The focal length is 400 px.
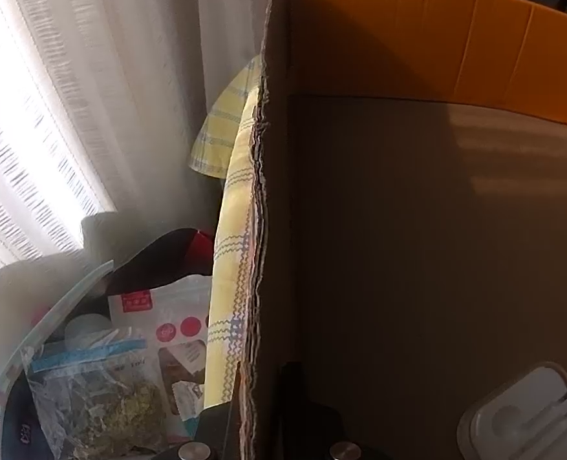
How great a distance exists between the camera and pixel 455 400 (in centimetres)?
17.1

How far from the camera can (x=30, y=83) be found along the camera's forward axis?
25.8 cm

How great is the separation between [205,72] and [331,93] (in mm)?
173

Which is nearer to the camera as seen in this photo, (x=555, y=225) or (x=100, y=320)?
(x=555, y=225)

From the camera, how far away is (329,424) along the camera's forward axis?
0.273ft

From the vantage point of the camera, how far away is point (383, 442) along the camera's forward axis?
0.16 meters

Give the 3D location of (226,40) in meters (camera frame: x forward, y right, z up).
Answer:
(0.345, -0.052, 0.181)

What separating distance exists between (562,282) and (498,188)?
7.0 centimetres

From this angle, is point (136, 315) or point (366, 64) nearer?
point (366, 64)

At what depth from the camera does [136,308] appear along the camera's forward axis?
1.473ft

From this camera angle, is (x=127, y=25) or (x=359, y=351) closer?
(x=359, y=351)

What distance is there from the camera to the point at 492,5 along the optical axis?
0.20 m

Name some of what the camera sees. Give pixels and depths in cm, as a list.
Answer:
- white earphone case [529,433]: 15.5 cm
- zip bag [102,406]: 37.0 cm

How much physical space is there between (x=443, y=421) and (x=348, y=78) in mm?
217

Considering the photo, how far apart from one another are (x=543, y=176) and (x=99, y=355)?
0.44 meters

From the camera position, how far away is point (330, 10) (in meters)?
0.22

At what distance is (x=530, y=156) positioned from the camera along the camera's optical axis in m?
0.24

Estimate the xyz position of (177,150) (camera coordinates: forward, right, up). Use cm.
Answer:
(42.4, -11.5, 9.0)
